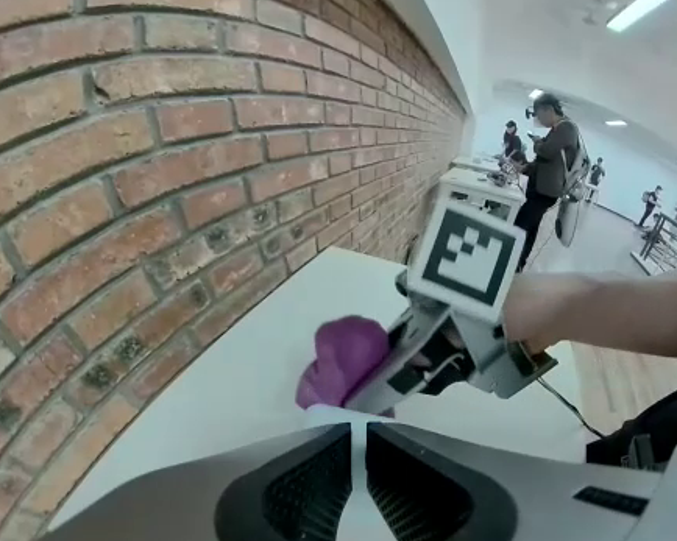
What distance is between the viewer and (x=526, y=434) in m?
0.23

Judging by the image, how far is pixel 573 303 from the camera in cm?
12.9

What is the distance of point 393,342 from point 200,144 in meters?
0.35

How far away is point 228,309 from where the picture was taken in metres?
0.39

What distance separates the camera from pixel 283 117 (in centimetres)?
40.0

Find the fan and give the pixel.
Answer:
[345, 417]

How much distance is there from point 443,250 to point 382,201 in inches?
33.78

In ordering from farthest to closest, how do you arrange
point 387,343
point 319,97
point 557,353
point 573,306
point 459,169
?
point 459,169 > point 319,97 > point 557,353 > point 387,343 > point 573,306

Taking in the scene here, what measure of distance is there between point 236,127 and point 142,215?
7.35 inches

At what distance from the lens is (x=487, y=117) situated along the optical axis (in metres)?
3.01

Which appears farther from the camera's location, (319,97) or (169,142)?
(319,97)

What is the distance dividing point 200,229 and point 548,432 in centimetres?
59.1

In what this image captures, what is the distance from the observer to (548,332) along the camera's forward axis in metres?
0.14

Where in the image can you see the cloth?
(345, 360)

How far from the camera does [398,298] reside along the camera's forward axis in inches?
18.76

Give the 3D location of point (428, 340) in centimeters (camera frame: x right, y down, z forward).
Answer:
(6.4, 4.9, 15.7)

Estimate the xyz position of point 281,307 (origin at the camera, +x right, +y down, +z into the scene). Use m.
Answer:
(-0.112, 0.071, 0.452)

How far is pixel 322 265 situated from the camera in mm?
572

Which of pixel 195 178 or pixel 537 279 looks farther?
pixel 195 178
